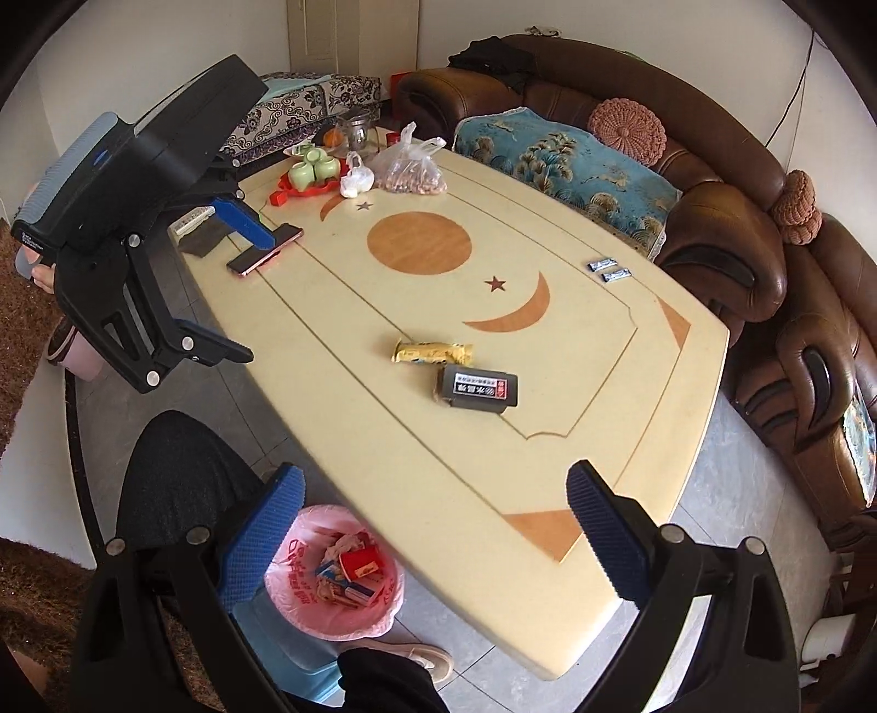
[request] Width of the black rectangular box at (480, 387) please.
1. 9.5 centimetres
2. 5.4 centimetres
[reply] 2
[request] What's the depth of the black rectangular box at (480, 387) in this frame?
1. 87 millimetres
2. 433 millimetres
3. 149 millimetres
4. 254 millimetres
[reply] 2
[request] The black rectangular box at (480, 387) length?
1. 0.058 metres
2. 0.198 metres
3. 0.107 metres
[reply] 3
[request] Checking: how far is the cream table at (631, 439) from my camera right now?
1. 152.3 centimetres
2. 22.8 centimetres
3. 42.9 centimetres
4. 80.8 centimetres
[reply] 3
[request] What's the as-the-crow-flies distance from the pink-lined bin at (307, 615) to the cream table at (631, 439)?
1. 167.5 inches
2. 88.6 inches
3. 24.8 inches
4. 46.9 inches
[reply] 3
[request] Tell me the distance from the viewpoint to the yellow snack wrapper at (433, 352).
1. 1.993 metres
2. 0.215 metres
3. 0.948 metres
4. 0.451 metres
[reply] 4
